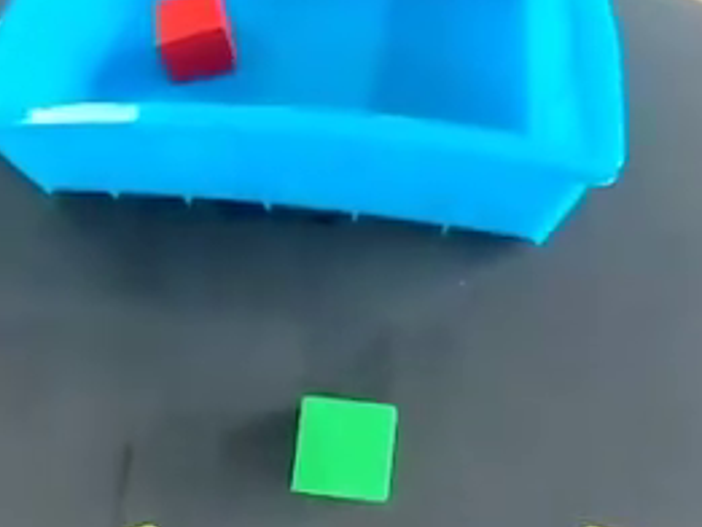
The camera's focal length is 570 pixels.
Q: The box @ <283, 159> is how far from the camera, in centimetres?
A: 18.4 cm
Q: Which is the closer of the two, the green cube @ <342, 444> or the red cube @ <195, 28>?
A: The green cube
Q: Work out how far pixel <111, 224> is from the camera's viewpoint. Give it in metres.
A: 0.226 m
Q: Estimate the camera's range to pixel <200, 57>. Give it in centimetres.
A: 23.2 cm
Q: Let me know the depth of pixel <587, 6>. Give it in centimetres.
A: 17.6 cm
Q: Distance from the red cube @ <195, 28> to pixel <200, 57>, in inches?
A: 0.6 in
